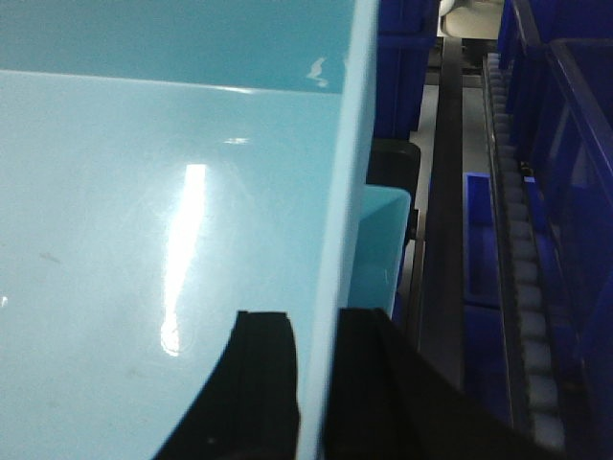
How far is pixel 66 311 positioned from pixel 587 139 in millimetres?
417

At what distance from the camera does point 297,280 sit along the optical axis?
0.672ft

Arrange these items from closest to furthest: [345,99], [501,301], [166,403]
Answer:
[345,99] < [166,403] < [501,301]

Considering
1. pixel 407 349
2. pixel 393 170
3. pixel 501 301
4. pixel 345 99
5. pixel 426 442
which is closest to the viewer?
pixel 426 442

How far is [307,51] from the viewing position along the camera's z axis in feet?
0.72

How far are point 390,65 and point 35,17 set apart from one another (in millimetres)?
473

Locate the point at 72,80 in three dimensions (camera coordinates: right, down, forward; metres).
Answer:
(-0.112, -0.064, 0.228)

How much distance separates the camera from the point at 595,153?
385mm

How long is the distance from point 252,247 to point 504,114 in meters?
0.67

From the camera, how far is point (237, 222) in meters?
0.21

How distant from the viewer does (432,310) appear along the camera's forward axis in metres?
0.45

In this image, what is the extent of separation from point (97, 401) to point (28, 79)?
15.4cm

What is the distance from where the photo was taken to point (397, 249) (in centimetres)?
47.3

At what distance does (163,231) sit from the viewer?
0.21m

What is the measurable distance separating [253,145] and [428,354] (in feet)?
0.94

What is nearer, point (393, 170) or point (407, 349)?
point (407, 349)

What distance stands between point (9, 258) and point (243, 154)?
0.364 ft

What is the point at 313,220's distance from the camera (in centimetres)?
21.4

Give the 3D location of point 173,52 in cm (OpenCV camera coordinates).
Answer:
(-6.0, -7.4, 21.7)

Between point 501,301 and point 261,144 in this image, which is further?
point 501,301

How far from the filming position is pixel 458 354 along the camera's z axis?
16.48 inches

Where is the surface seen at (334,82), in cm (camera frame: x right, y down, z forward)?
(1.4, -6.4, 22.9)

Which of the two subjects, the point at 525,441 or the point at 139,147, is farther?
the point at 139,147
